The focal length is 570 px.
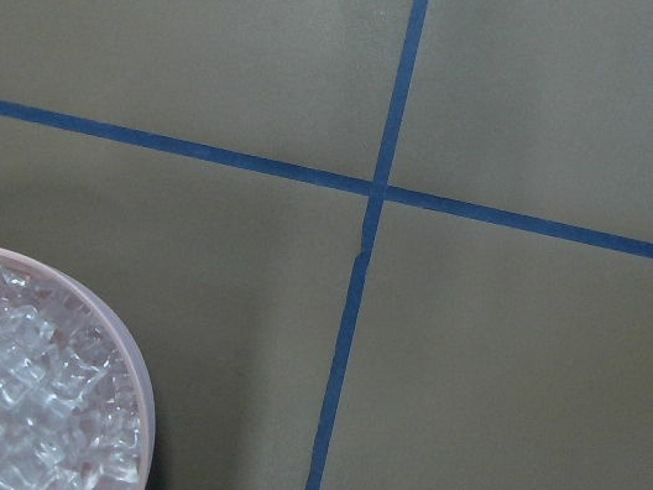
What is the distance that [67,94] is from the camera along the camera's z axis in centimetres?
38.6

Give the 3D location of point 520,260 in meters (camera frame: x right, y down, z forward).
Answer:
(0.129, 0.010, 0.382)

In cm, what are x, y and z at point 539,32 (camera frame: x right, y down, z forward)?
(14.5, -14.4, 38.6)

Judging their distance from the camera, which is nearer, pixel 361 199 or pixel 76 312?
pixel 76 312

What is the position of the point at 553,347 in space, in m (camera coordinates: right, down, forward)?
(0.151, 0.068, 0.381)

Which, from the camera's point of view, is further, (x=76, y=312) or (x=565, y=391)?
(x=565, y=391)

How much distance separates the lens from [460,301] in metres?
0.382

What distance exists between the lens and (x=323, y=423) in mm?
380

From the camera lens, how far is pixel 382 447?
380 millimetres

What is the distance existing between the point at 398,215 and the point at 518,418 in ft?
0.512

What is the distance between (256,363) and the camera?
0.381 m

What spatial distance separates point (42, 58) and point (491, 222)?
323 millimetres

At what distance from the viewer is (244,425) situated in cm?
38.0

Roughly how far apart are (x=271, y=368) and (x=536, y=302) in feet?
0.596

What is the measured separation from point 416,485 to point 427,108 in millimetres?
251

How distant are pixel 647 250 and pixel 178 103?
1.084ft

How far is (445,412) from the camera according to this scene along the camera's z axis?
38.0 centimetres

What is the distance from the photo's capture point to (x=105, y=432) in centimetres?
32.9

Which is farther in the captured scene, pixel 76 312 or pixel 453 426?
pixel 453 426

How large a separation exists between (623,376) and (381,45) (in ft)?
0.902

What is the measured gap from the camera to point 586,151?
384 millimetres
